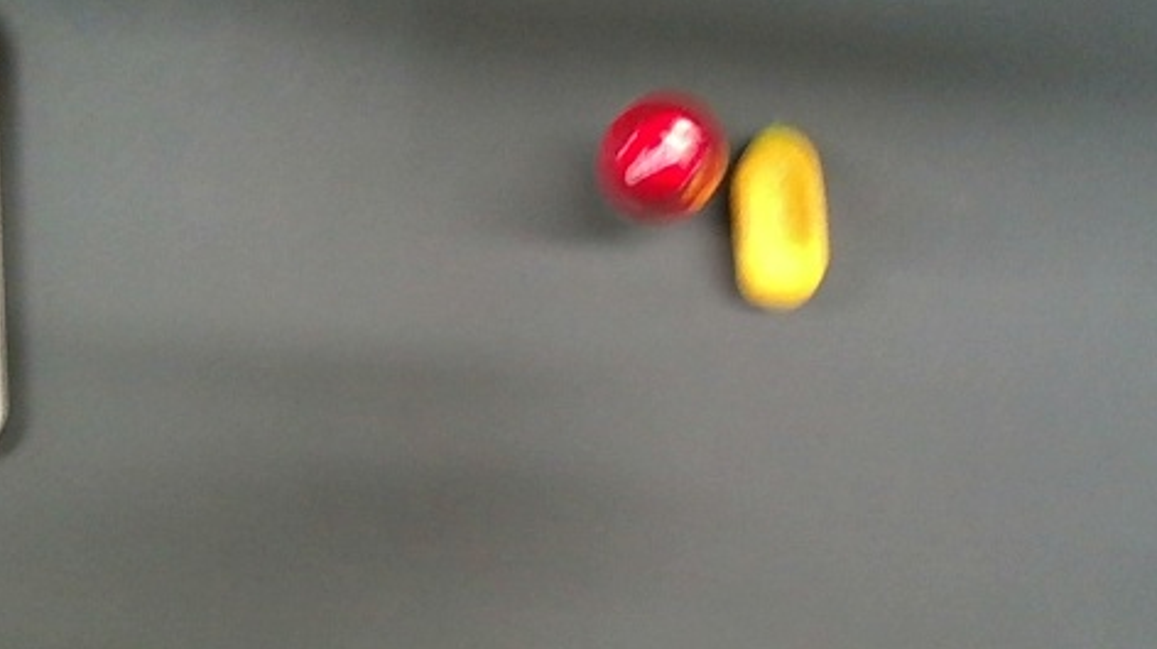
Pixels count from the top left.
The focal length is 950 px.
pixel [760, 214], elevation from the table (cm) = 4
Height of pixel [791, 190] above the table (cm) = 4
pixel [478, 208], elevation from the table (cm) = 0
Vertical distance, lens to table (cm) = 51
